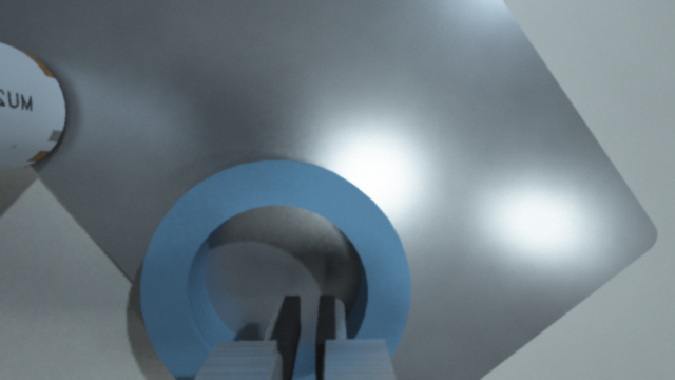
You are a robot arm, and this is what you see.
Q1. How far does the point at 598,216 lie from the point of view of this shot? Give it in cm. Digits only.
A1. 17.2

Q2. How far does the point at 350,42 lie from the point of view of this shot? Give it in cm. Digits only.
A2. 15.9

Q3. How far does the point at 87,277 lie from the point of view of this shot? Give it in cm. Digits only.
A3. 16.5

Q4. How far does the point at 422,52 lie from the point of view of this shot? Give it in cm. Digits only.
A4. 16.1

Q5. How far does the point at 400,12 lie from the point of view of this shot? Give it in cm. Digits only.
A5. 15.9

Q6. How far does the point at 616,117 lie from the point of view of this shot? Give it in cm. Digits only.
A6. 17.1

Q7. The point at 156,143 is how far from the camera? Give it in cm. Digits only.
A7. 15.9

